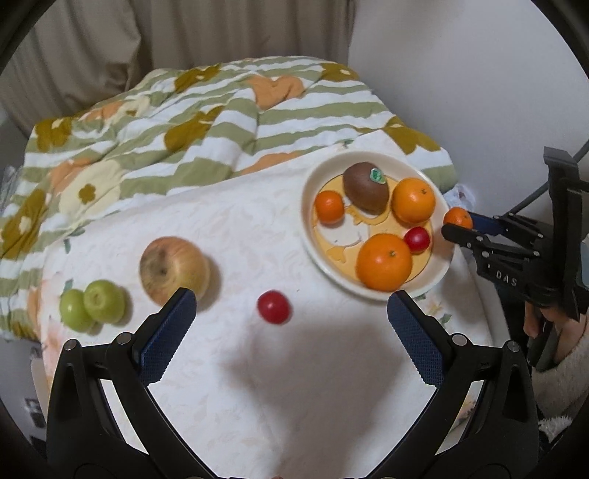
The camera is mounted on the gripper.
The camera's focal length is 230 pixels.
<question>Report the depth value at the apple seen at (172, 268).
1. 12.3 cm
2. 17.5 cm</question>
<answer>2.</answer>
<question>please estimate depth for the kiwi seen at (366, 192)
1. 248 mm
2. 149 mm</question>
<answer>1.</answer>
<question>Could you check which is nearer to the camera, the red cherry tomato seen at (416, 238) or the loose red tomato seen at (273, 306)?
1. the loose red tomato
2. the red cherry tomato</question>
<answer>1.</answer>
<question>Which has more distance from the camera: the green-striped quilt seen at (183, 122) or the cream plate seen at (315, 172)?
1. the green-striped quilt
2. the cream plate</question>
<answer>1.</answer>
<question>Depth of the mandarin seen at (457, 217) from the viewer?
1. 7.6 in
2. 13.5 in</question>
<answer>1.</answer>
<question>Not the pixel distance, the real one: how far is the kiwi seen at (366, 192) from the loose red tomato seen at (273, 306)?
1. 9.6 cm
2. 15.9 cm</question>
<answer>2.</answer>
